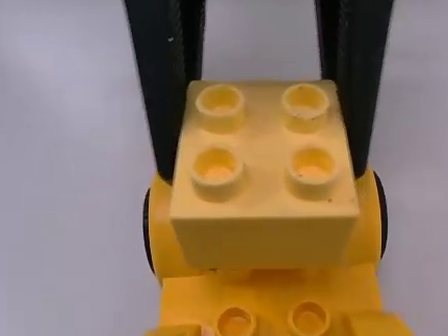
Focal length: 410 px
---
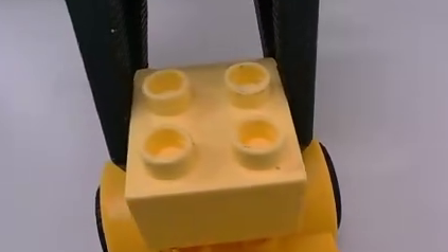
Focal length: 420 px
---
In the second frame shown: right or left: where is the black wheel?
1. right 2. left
1
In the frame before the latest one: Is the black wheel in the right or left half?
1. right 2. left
2
